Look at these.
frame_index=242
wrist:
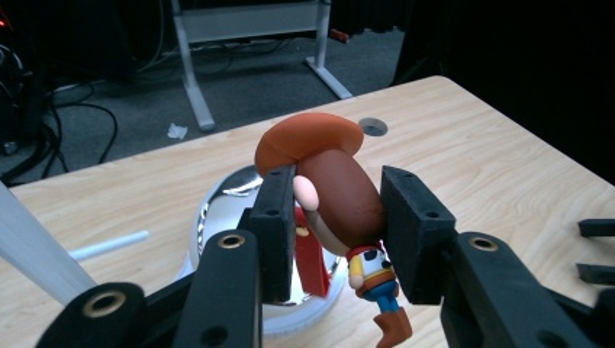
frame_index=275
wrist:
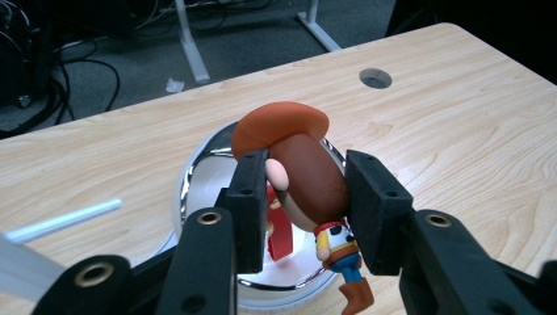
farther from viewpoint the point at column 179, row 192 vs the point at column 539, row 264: The point at column 539, row 264.
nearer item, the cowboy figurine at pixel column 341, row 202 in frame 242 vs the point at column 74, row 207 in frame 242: The cowboy figurine at pixel column 341, row 202 in frame 242.
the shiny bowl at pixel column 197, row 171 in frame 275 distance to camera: 18.7 cm.
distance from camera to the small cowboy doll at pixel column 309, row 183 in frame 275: 9.6 cm.
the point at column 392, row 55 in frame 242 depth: 219.4 cm.
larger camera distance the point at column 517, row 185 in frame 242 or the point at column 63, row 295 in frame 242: The point at column 517, row 185 in frame 242.
